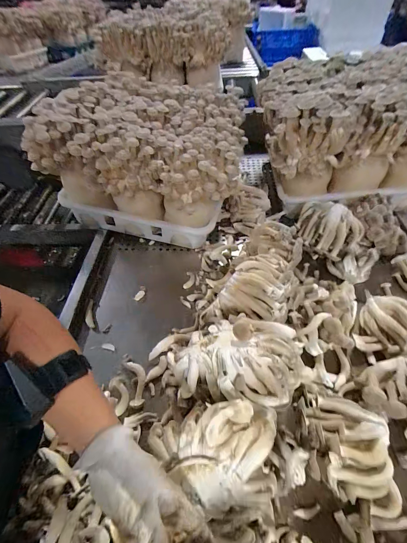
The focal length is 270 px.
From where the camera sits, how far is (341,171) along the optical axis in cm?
71.7

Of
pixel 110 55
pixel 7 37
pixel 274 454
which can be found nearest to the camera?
pixel 274 454

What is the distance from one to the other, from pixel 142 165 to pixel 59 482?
59.0 centimetres

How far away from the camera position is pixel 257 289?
46.0cm

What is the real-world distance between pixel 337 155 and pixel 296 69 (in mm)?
329

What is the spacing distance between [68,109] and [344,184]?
73.2 cm

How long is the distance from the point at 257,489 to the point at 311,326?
294 millimetres

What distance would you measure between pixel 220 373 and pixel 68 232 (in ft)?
5.50

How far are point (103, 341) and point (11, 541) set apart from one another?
0.32 meters

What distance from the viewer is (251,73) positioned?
156.6 centimetres

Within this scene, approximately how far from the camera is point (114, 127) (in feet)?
1.92

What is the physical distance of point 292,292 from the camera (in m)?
0.51

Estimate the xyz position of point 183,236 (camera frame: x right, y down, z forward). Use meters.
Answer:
(-0.054, -0.096, 0.734)

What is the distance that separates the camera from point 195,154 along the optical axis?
1.789 ft

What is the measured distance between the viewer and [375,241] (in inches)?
26.34

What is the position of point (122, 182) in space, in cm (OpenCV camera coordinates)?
(-18.6, -20.6, 61.3)

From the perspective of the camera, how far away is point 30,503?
39.3 cm

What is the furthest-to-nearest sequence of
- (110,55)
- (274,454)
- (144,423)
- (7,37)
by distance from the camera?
(7,37) > (110,55) > (144,423) > (274,454)

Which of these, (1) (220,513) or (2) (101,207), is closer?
(1) (220,513)

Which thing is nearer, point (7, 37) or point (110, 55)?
point (110, 55)

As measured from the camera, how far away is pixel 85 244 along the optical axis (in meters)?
1.84

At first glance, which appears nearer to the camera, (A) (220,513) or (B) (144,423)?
(A) (220,513)

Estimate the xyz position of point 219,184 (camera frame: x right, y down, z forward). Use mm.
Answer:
(34, -188, 576)
